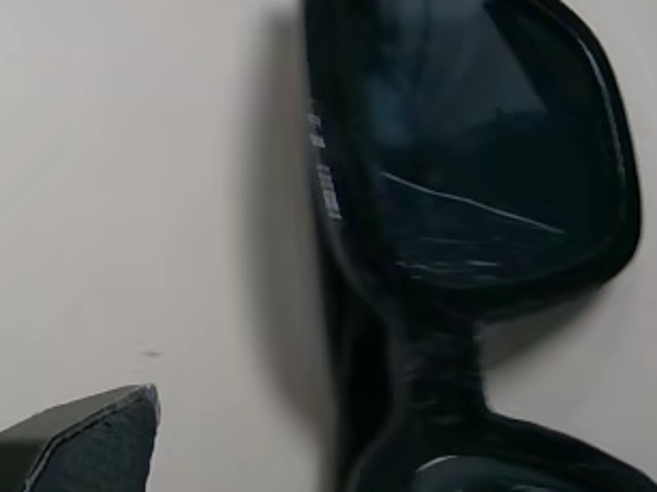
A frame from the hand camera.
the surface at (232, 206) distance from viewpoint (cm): 13.1
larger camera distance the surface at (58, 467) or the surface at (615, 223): surface at (615, 223)
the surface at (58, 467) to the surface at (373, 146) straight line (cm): 6.0
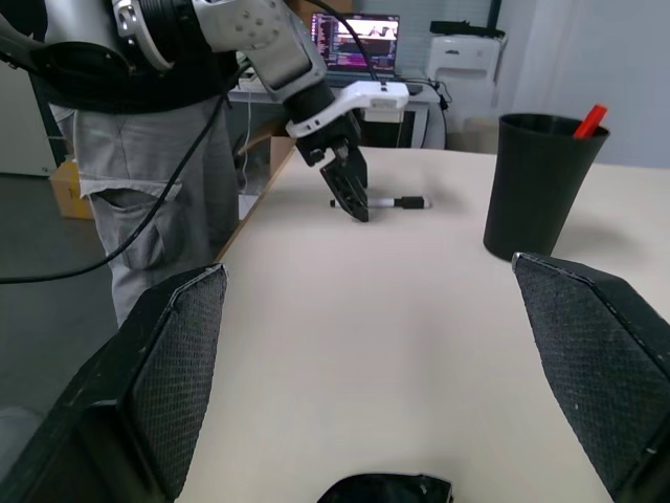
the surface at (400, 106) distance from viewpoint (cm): 38.2
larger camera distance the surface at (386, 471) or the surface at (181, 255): surface at (181, 255)
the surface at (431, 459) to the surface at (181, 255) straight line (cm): 64.6
